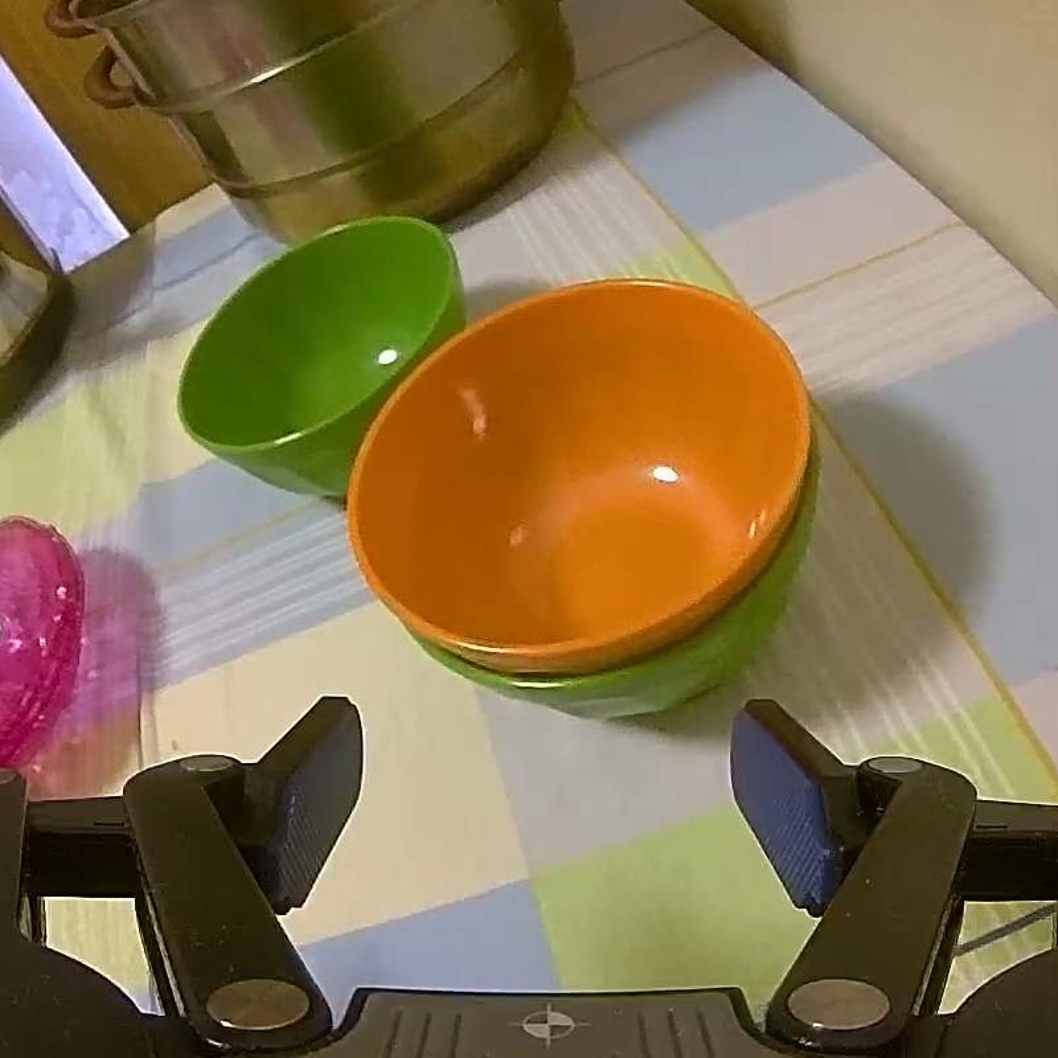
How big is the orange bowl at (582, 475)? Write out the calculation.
Actual size ≈ 15.0 cm
Opposite edges: (369, 585), (798, 371)
Apparent size = √((798 − 369)² + (585 − 371)²) = 479 px
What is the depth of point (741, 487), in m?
0.352
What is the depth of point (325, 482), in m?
0.440
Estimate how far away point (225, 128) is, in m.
0.542
